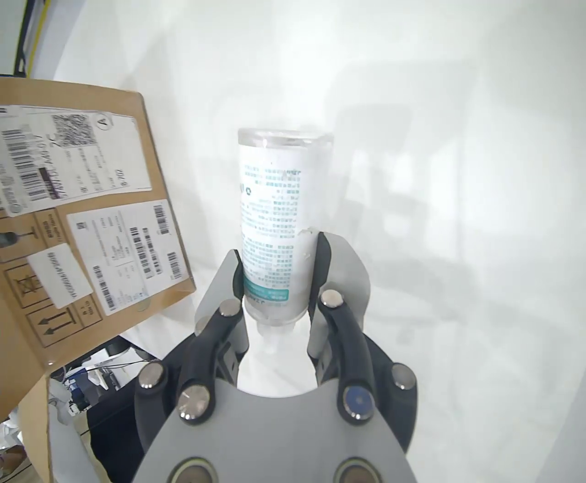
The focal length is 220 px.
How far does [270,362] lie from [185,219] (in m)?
0.20

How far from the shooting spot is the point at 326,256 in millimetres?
97

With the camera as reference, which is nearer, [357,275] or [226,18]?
[357,275]

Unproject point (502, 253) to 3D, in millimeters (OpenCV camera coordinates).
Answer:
(120, 6, 115)

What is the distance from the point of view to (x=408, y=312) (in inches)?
6.03

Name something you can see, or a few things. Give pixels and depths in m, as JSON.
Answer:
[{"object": "white label", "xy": [275, 211], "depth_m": 0.085}]

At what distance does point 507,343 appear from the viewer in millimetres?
125

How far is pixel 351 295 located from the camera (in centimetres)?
8.7

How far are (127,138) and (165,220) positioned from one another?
0.10 meters

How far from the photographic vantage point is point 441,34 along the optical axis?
3.88 inches

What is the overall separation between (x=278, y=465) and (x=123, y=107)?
0.996 feet

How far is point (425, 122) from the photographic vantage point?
0.12 metres

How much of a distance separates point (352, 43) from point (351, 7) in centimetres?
2.0

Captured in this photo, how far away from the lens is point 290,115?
0.506ft

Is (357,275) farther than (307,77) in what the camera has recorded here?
No

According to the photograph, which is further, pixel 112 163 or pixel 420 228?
pixel 112 163

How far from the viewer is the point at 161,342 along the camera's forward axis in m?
0.45

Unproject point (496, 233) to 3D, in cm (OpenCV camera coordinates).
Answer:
(11.5, -0.5, 11.4)
